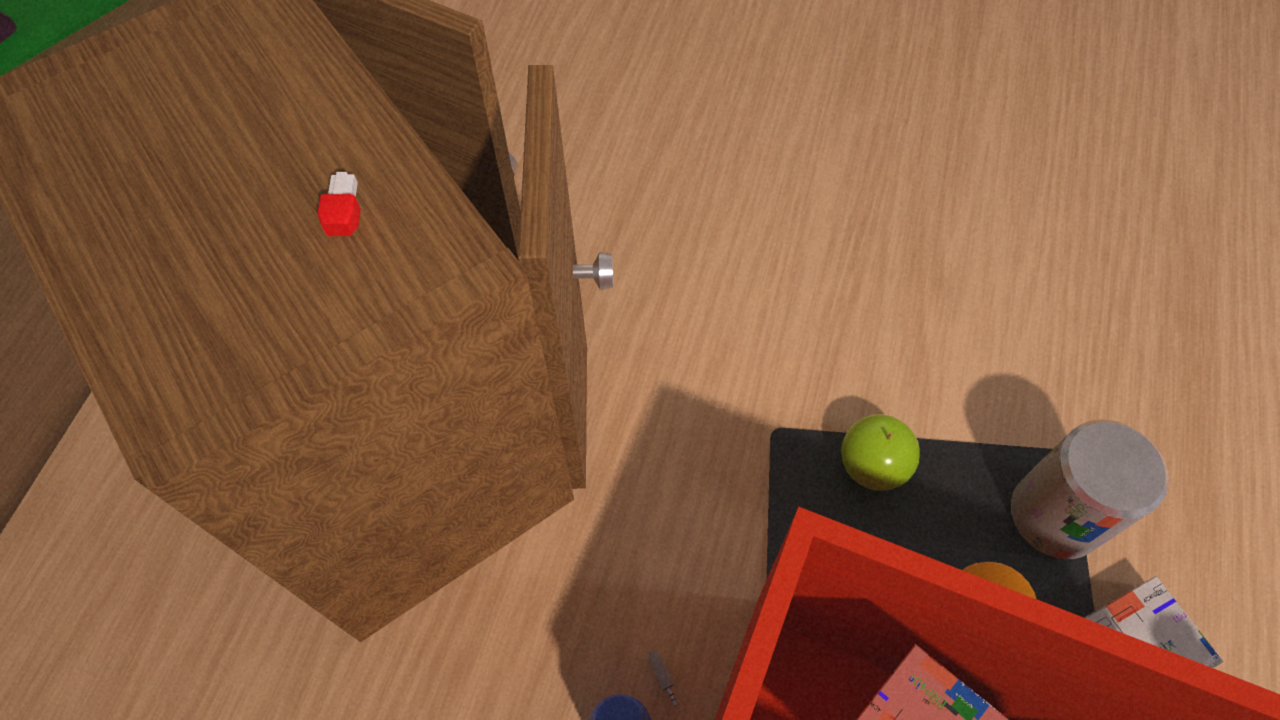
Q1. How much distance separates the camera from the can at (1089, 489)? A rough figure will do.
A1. Its depth is about 64 centimetres.

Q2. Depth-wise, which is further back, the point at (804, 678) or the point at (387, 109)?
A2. The point at (804, 678) is farther.

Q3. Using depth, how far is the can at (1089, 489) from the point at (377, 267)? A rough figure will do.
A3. Just about 50 centimetres.

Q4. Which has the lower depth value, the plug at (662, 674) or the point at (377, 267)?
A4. The point at (377, 267), by the look of it.

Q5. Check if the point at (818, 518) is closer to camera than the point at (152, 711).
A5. yes

